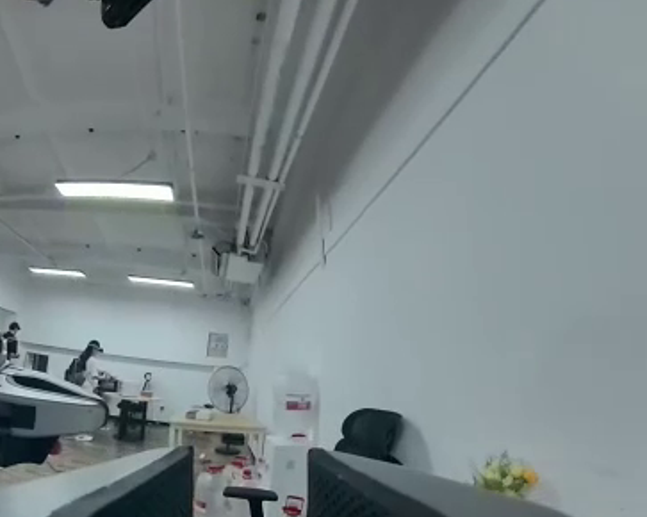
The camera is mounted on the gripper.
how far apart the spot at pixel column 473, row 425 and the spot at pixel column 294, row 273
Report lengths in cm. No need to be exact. 230
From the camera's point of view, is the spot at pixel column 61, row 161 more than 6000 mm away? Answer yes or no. No
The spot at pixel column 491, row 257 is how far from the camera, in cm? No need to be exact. 75
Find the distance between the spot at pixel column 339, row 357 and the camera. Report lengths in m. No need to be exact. 1.52
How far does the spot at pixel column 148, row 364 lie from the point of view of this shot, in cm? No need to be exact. 430
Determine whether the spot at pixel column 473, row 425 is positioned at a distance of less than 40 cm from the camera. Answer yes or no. No
